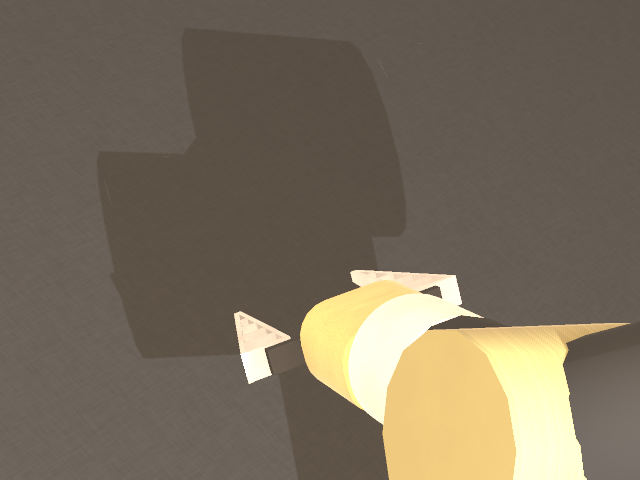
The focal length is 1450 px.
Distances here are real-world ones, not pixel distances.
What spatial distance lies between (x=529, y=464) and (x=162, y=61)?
693 mm

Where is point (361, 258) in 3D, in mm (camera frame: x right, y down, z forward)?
(31, 14, 1081)

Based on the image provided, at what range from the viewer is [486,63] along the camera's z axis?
4.377 ft

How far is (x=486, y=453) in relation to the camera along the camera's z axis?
0.533 meters

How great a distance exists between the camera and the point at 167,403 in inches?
36.01

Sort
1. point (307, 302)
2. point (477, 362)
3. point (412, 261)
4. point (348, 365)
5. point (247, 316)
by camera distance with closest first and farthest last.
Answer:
point (477, 362) < point (348, 365) < point (247, 316) < point (307, 302) < point (412, 261)

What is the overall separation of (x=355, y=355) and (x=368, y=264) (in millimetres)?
409

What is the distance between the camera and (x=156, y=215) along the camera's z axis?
3.368 ft

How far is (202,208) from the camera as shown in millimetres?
1050

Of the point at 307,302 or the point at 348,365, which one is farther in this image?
the point at 307,302

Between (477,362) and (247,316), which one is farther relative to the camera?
(247,316)

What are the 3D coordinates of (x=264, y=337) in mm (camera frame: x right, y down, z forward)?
(-29, 51, 758)

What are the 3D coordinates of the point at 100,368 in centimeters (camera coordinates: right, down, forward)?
(-13.8, 8.1, 91.3)

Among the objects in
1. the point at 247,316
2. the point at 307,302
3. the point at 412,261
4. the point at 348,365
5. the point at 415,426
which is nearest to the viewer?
the point at 415,426

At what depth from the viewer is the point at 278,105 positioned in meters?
1.168

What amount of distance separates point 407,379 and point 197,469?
34.1cm

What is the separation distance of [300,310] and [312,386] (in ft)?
0.219

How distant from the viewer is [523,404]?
20.66 inches

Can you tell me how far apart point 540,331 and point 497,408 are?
5.0cm

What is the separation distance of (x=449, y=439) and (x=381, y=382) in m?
0.095

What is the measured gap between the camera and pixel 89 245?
981 millimetres

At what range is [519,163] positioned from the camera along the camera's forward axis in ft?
4.088
